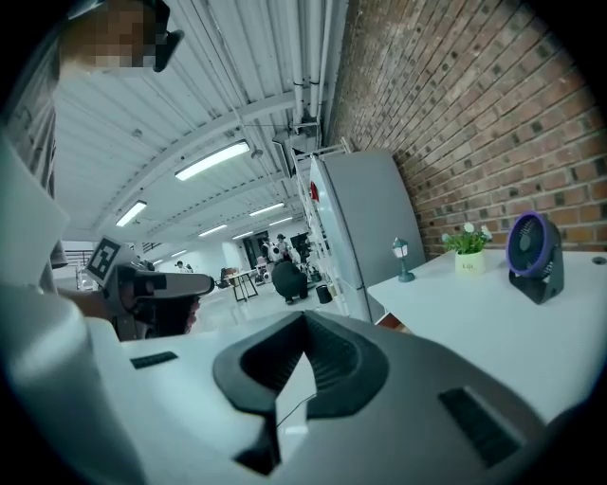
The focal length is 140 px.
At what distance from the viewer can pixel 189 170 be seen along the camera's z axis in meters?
1.600

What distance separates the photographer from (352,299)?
93.9 cm

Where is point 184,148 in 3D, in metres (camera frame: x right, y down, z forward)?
(-1.522, -1.198, 1.347)

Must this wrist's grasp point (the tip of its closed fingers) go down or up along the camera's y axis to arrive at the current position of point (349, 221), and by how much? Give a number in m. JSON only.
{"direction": "up", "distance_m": 0.167}

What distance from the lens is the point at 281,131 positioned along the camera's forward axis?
196.1cm

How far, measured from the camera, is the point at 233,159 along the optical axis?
2295 millimetres

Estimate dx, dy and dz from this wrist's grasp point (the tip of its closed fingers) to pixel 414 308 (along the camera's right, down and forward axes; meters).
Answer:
(0.345, 0.150, 0.242)

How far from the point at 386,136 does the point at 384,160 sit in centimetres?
24.4

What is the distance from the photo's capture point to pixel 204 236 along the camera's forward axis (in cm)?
372.5

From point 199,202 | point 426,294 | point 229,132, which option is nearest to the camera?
point 426,294

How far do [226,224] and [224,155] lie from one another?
2.468 meters

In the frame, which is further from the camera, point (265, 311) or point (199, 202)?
point (199, 202)

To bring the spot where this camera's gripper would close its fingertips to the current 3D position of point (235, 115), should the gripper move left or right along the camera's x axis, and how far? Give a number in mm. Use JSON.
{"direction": "left", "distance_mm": 747}

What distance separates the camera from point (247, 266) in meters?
3.833

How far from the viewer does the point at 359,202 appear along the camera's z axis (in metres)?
0.793

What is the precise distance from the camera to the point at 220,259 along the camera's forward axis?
3.713 metres

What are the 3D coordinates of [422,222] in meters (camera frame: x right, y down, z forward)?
(0.800, -0.129, 0.801)

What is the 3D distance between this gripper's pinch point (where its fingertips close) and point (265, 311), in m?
2.814

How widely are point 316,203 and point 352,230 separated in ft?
1.581

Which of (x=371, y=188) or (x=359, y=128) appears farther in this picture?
(x=359, y=128)

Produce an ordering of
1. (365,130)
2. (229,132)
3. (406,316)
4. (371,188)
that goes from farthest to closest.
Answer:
(229,132)
(365,130)
(371,188)
(406,316)

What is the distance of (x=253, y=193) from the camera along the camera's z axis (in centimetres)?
356.8

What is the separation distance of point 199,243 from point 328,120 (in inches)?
170.66

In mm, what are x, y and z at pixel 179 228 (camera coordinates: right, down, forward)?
(-3682, -375, 3539)

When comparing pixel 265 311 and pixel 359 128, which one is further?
pixel 265 311

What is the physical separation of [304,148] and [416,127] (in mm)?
1871

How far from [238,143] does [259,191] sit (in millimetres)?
2062
